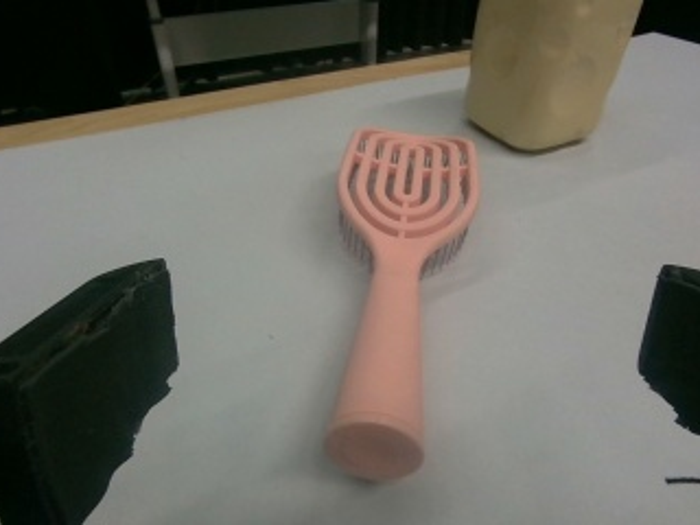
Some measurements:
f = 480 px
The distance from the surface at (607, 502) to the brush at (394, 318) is 9.4 cm.
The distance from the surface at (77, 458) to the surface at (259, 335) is 14.7 cm.
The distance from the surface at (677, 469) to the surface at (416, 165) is 17.9 cm.
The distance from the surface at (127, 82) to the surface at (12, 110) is 42.1 cm.
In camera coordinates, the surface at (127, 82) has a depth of 159.8 cm.
